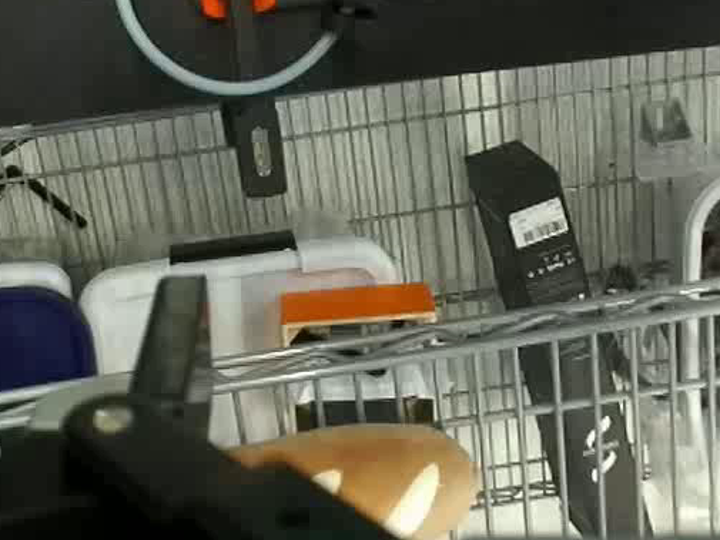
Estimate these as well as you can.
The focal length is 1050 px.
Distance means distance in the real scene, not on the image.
Euclidean distance pixel (556, 104) to pixel (377, 171) - 21.0 centimetres
estimated depth of pixel (663, 113) - 114.6 centimetres
line length pixel (6, 198) to pixel (153, 224) - 16.8 centimetres
